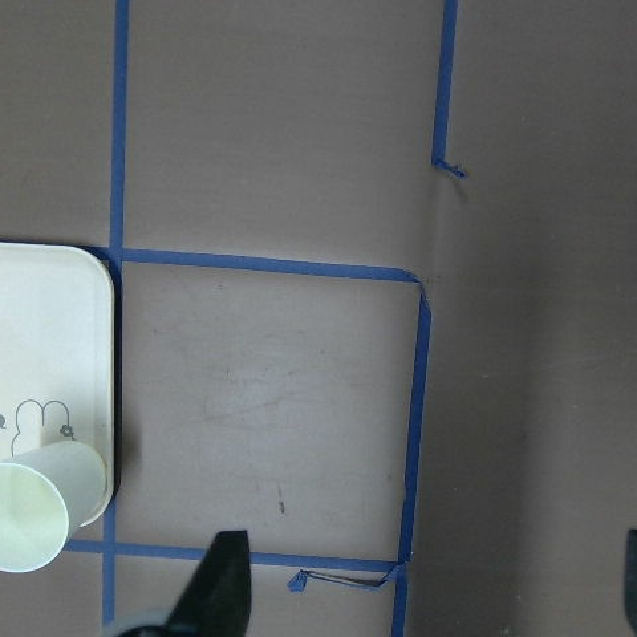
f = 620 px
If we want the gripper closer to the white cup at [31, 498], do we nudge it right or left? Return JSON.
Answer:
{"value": "left"}
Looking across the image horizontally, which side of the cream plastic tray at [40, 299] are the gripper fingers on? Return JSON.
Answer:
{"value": "right"}
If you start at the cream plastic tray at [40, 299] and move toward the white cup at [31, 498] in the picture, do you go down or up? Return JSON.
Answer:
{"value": "down"}
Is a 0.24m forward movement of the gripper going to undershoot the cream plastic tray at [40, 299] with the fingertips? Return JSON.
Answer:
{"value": true}
